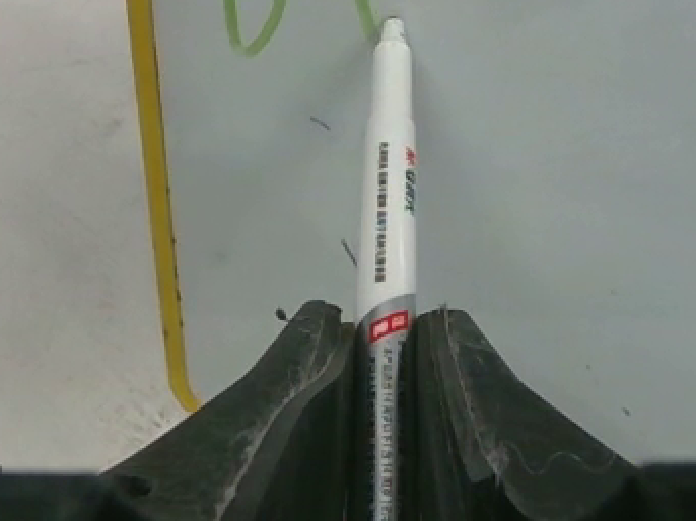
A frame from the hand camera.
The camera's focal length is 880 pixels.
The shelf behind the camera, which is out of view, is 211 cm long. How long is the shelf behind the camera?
The shelf is 211 cm long.
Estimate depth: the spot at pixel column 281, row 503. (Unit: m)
0.070 m
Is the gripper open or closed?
It is closed around the object between its jaws.
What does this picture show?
A dark gripper is holding a slim white and grey pen-like marker over a pale surface with green strokes and a yellow strip on it.
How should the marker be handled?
Hold it firmly around the barrel and keep its tip off anything that shouldn't be marked.
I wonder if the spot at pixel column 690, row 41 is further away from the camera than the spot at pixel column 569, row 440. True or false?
True
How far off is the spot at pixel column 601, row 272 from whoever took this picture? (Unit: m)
0.218 m
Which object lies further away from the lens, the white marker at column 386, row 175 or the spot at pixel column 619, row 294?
The spot at pixel column 619, row 294
